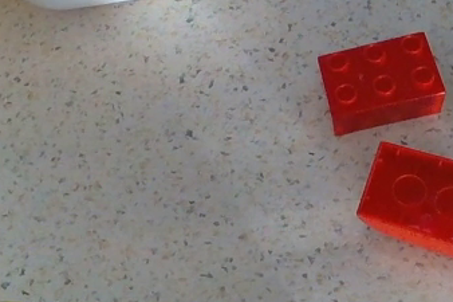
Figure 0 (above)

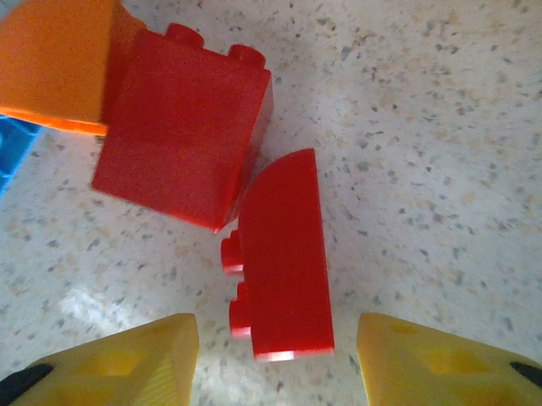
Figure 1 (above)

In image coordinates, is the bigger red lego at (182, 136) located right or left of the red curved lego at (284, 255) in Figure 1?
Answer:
Left.
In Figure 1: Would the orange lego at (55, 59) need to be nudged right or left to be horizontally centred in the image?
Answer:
Right.
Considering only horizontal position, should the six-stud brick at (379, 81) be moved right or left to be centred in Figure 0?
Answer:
Left.
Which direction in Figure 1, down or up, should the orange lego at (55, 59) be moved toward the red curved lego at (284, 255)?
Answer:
Down.
